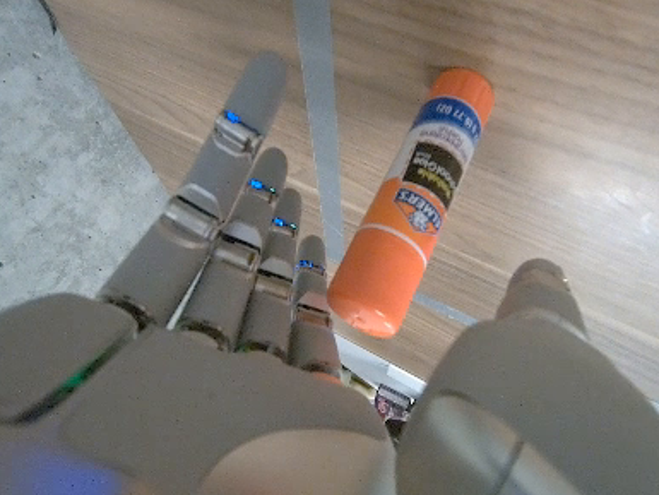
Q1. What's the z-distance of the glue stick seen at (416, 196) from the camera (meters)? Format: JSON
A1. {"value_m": 0.128}

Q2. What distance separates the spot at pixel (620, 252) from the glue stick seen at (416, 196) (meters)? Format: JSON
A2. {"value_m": 0.129}

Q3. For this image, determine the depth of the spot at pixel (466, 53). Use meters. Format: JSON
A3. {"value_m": 0.149}

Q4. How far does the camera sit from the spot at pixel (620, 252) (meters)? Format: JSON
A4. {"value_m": 0.185}

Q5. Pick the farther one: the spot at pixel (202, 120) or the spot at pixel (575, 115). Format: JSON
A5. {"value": "spot at pixel (202, 120)"}

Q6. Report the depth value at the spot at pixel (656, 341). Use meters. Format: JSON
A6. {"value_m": 0.222}

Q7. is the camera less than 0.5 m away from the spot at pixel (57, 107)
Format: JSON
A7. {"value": true}

